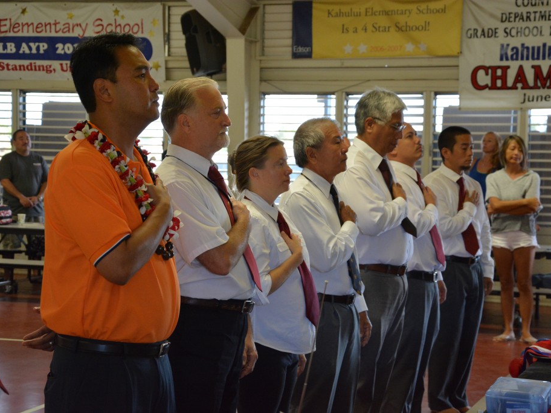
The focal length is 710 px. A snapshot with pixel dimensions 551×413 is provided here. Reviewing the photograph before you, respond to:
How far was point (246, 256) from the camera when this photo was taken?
2.39 metres

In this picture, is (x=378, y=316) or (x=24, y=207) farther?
(x=24, y=207)

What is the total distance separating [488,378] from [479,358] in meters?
0.67

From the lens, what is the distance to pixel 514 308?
6.99m

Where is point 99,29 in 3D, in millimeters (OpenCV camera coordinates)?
(-2359, -2367, 9578)

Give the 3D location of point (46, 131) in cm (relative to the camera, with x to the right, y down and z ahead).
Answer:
(-324, -106, 1010)

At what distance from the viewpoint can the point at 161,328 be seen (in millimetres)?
1815

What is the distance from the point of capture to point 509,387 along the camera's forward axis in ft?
6.12

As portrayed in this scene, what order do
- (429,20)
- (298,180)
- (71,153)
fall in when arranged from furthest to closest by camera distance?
(429,20) → (298,180) → (71,153)

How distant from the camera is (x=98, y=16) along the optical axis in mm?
9563

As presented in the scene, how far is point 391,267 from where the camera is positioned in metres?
3.66

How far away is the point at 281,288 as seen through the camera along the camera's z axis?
274 cm

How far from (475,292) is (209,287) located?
9.10 feet

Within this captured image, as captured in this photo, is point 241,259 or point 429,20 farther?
point 429,20

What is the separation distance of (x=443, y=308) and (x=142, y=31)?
648 centimetres

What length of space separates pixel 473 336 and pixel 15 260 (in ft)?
18.3

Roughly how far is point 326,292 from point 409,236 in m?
0.81

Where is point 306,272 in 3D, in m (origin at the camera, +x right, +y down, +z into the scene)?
(0.12, 0.26, 2.81)

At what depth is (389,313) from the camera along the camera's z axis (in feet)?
11.8

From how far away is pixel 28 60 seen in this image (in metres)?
9.81

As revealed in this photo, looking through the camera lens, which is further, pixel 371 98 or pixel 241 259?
pixel 371 98

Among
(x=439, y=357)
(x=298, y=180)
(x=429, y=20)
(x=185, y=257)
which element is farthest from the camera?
(x=429, y=20)

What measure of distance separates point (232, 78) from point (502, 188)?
3767 mm
